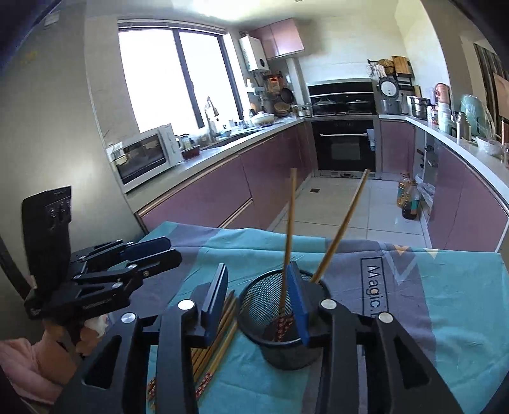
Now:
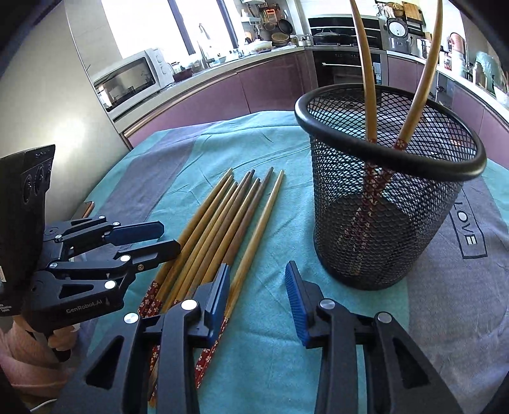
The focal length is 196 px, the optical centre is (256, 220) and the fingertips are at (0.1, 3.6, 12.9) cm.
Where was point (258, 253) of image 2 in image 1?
[231, 345]
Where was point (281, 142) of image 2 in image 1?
[255, 266]
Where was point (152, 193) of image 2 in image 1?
[166, 291]
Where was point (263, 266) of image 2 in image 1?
[233, 352]
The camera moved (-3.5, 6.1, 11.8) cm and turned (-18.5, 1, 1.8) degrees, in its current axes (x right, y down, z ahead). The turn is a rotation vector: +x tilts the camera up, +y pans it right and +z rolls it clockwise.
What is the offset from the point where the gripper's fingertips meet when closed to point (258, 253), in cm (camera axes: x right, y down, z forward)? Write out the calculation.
Match in image 1: (231, 345)
Lens distortion: too large to triangulate
Depth ≈ 13.3 cm
Right of the camera = (x − centre x) × depth / focal length = (258 − 256) × 13.3 / 196 = 0.1 cm
Down from the camera = (y − centre y) × depth / focal length = (253 − 220) × 13.3 / 196 = 2.2 cm
From the fingertips = (right, down, depth) − fingertips = (0.1, 2.2, 13.3) − (0.1, 3.6, 12.9) = (0.0, -1.4, 0.4) cm
Between the fingers? maybe
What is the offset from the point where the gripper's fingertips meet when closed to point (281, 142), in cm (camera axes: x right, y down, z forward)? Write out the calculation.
Match in image 1: (255, 266)
Lens distortion: too large to triangulate
Depth ≈ 21.0 cm
Right of the camera ≈ 2.9 cm
Down from the camera ≈ -8.9 cm
From the fingertips = (right, down, depth) − fingertips = (2.9, -8.9, 21.0) − (0.1, 3.6, 12.9) = (2.8, -12.5, 8.1) cm
Between the fingers? no
